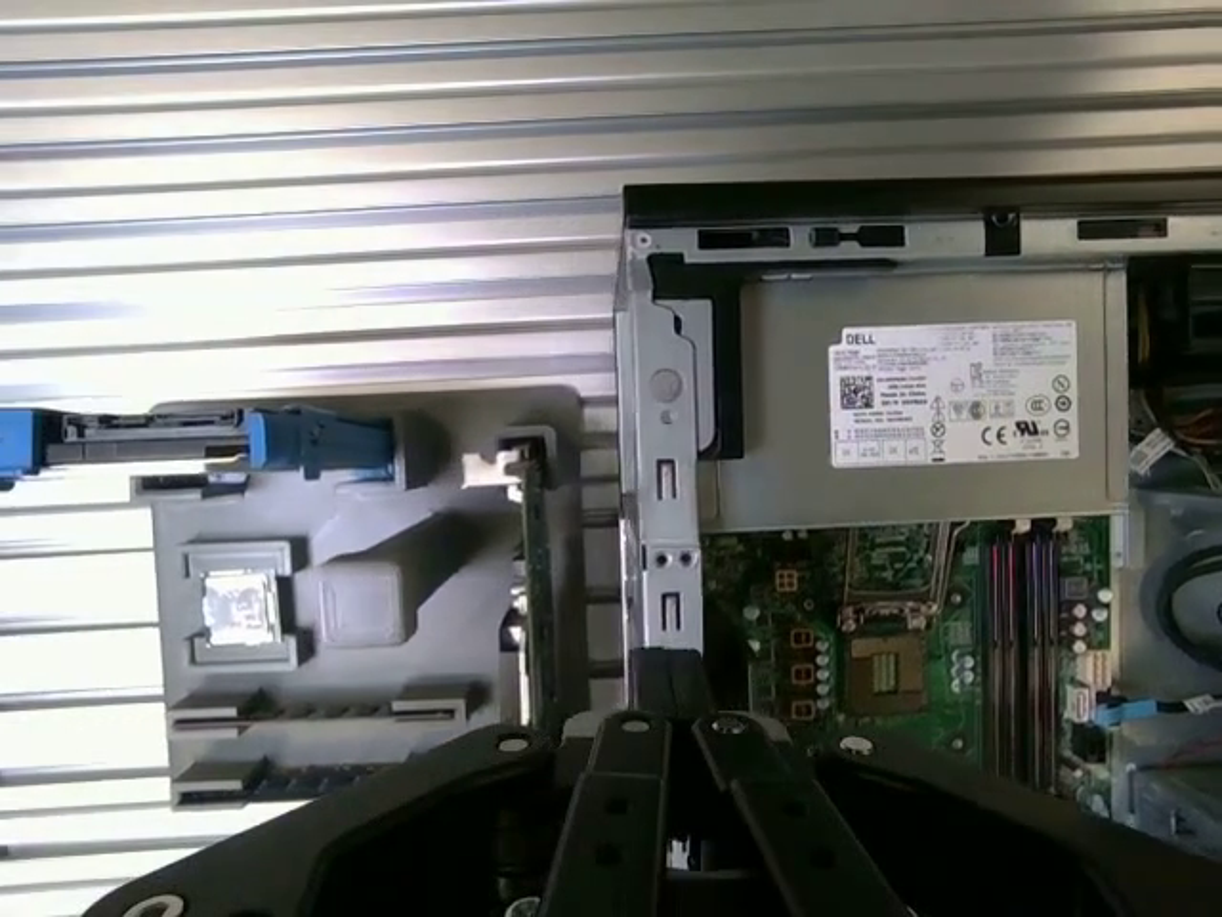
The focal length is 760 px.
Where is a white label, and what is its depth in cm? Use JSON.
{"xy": [923, 392], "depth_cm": 23.1}
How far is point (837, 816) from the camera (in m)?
0.09
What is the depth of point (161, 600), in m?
0.38
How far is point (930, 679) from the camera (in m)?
0.38
